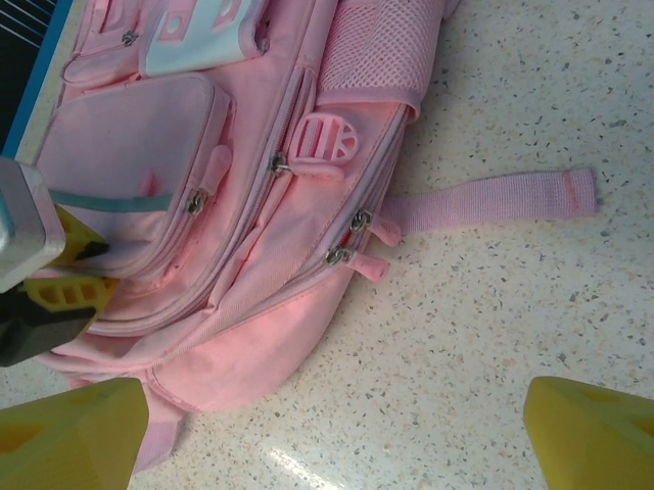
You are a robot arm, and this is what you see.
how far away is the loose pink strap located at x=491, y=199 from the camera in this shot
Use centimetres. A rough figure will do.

About 24 centimetres

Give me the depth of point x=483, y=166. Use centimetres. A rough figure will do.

About 24 centimetres

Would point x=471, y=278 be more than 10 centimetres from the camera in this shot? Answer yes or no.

Yes

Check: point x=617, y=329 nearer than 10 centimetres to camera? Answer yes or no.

No

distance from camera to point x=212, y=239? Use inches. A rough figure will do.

About 8 inches

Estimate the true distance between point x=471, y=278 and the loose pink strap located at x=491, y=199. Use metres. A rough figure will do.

About 0.05 metres

